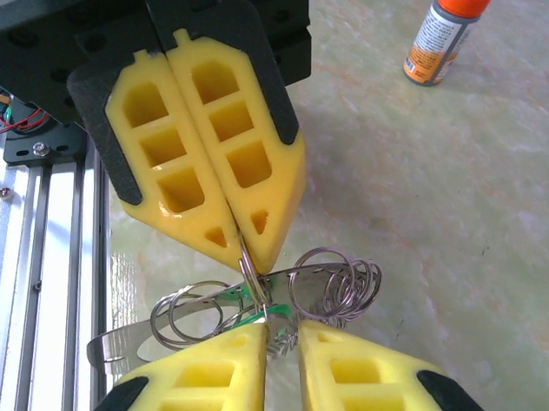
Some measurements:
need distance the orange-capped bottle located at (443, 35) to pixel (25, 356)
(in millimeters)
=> About 487 mm.
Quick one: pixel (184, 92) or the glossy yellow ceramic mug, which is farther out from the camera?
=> Not in frame.
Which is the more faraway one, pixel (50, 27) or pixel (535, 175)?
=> Pixel (535, 175).
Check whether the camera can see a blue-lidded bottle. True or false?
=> False.
